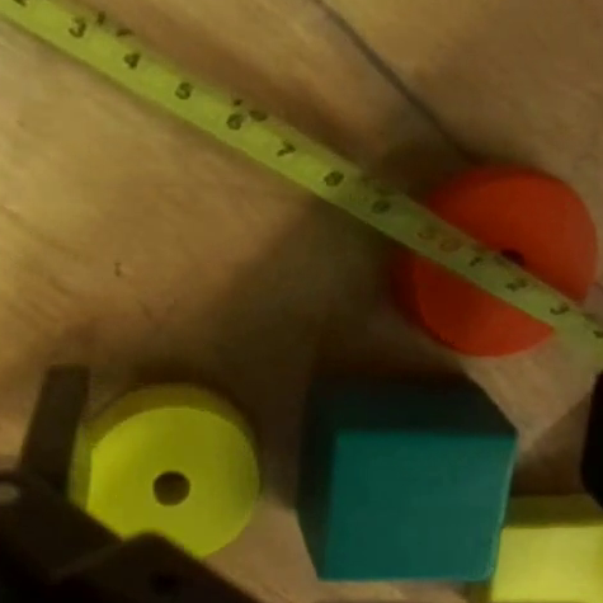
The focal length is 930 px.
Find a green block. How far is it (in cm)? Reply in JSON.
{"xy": [409, 439], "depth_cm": 16.5}
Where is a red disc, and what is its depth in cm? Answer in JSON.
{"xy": [516, 207], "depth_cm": 16.6}
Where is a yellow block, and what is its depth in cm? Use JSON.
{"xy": [566, 556], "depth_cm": 19.2}
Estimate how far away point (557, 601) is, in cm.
19.4
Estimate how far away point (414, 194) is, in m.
0.17
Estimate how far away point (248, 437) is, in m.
0.18
